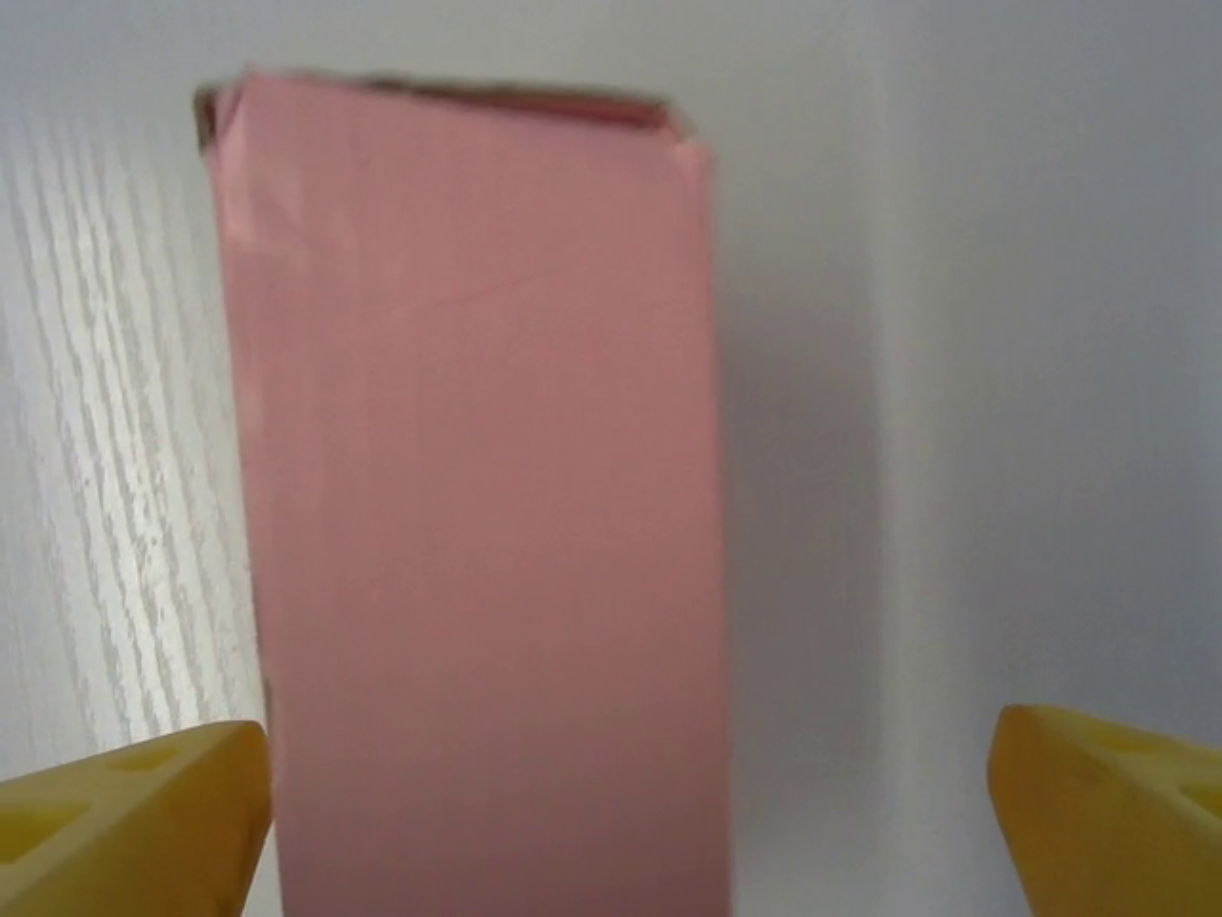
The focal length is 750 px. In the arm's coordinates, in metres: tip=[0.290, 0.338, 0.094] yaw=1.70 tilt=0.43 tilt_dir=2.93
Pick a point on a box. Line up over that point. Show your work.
Box: pixel (478, 516)
Where the gripper would land: (623, 741)
Offset right in the picture ≈ -0.016 m
Offset up in the picture ≈ 0.031 m
Picture right, in the arm's axes = (cos(yaw), sin(yaw)) = (cos(1.70), sin(1.70)) = (-0.129, 0.992)
Picture up, in the arm's axes = (-sin(yaw), cos(yaw)) = (-0.992, -0.129)
Move = offset right × picture right + offset up × picture up = -0.016 × (-0.129, 0.992) + 0.031 × (-0.992, -0.129) = (-0.029, -0.020) m
New position = tip + move = (0.290, 0.338) + (-0.029, -0.020) = (0.261, 0.318) m
Length of the move = √((-0.029)² + (-0.020)²) = 0.035 m
Lined up before moving (within 0.02 m)? 0.035 ≥ 0.02, so no
